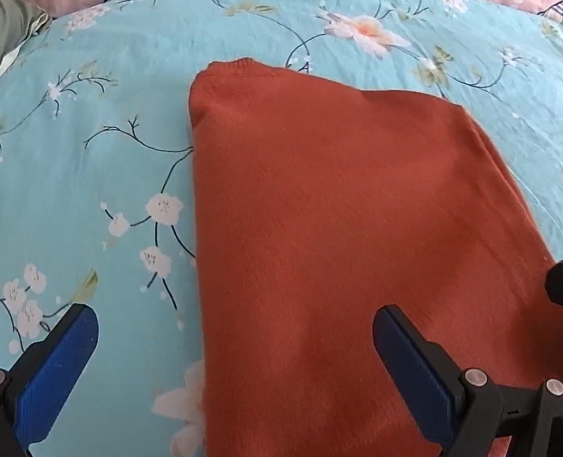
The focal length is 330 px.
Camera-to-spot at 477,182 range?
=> approx. 0.211 m
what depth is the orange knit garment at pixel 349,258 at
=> approx. 0.174 m
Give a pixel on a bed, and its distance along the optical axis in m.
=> 80,172, 0.246 m
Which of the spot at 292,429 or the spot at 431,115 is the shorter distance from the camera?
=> the spot at 292,429
